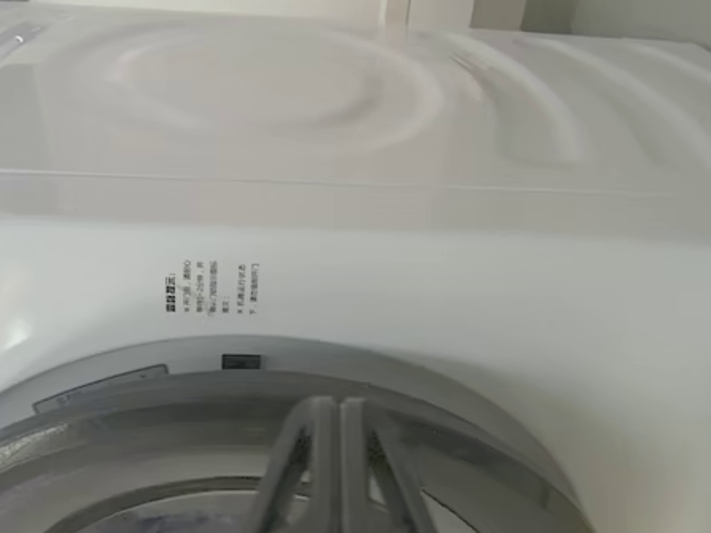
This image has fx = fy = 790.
how far apart the surface at x=330, y=261 and the surface at x=617, y=398
18 centimeters.
Which is further into the scene, the surface at x=161, y=376 or the surface at x=641, y=416?
The surface at x=641, y=416.
How far do you reckon the surface at x=161, y=376 is from the surface at x=654, y=314?
24 centimeters.
